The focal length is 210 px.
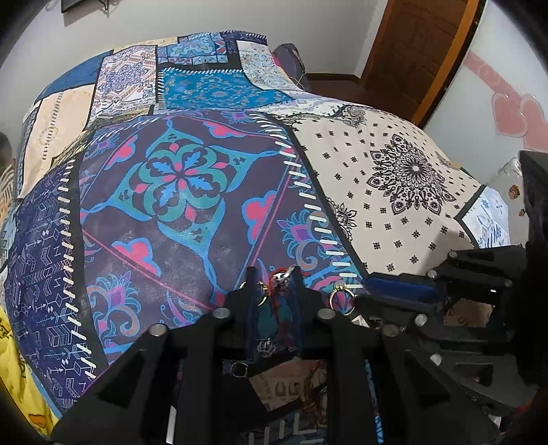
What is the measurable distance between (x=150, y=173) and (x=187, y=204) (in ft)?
0.14

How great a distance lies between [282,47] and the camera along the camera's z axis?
1086 millimetres

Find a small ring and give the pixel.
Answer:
(240, 370)

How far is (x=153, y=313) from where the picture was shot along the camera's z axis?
0.10 metres

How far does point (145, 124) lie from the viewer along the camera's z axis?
16.1 cm

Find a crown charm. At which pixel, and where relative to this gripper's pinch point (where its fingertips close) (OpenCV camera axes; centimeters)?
(265, 346), offset (-0.5, 4.2, -1.8)

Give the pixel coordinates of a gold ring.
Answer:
(258, 294)

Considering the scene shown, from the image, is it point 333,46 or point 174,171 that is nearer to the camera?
point 174,171

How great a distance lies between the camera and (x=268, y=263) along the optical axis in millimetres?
140

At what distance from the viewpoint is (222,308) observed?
80 millimetres

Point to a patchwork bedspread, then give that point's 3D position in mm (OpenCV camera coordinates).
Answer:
[178,178], at (-70, -31, 140)

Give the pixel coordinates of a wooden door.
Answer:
(418, 51)

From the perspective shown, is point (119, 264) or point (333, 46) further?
point (333, 46)

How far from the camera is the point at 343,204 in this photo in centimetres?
17.7

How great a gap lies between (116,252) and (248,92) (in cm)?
40.8

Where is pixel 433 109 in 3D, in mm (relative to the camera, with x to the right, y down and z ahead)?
(824, -581, 746)

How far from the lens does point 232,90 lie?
1.287 feet

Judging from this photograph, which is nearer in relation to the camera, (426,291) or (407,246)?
(426,291)

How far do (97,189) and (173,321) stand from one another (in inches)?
4.65

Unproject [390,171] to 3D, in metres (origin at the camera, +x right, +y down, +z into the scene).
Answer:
(0.119, -0.050, 0.189)

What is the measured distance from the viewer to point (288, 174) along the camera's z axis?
16.9 cm

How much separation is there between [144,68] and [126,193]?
0.46 metres
